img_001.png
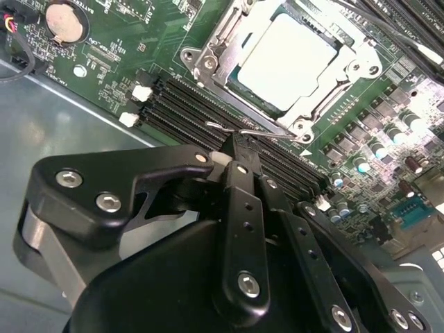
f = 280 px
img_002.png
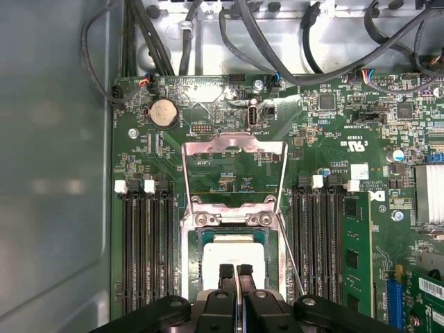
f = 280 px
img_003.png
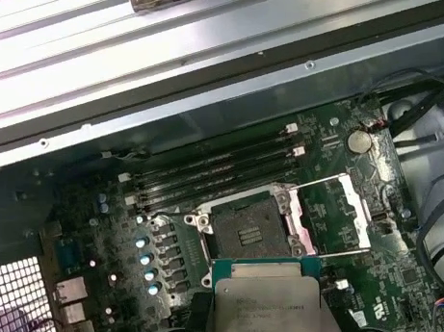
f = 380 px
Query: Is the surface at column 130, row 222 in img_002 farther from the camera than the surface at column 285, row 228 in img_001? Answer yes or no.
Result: yes
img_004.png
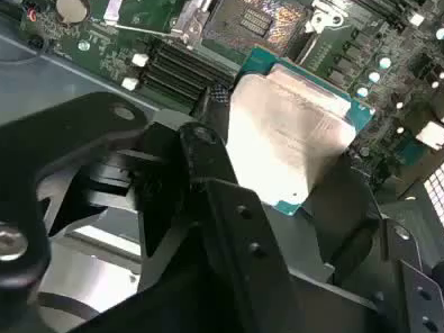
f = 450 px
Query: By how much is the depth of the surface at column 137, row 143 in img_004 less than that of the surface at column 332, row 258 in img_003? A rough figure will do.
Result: 0.22 m
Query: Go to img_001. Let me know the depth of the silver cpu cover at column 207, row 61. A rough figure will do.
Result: 0.16 m
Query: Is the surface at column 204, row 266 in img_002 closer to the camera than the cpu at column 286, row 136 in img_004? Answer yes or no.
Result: no
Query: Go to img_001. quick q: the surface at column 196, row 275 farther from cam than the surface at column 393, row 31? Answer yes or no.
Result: no
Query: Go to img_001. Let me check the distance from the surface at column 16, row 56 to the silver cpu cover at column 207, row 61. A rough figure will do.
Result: 0.11 m
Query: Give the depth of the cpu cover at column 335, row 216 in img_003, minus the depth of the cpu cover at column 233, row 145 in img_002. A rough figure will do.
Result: 0.13 m
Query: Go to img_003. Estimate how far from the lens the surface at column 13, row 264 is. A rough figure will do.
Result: 0.28 m
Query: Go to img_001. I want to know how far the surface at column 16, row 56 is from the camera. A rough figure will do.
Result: 0.16 m
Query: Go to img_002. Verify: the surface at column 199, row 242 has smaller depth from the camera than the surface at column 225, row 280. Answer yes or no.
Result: no
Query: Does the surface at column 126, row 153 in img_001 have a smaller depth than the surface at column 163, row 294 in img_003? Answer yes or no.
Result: yes
